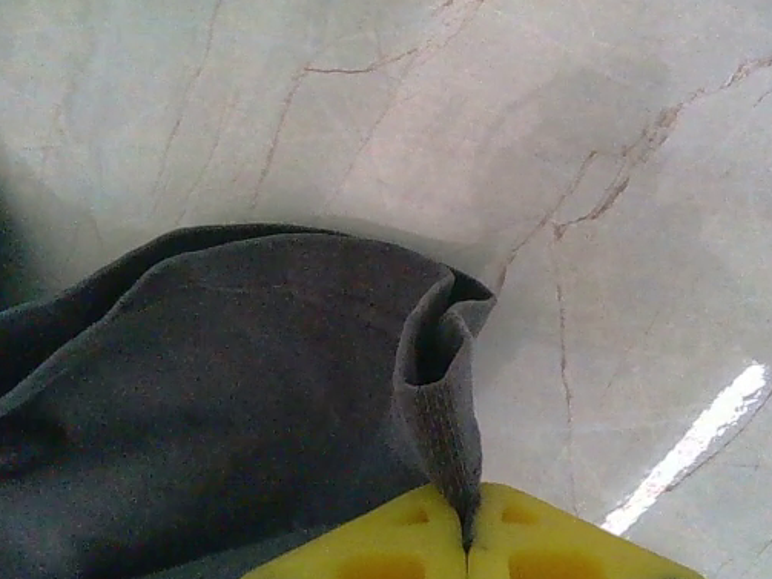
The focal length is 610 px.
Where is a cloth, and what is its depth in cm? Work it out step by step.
Pixel: (243, 384)
Edge pixels: (174, 232), (254, 544)
Size in pixels = sqrt((254 - 174)^2 + (544 - 232)^2) = 322 px
Actual size: about 8.9 cm
Distance = focal length * actual size / size in pixels = 610 * 8.9 / 322 = 16.9 cm
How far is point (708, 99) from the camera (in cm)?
12.6
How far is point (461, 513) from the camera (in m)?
0.08
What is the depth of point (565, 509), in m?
0.16
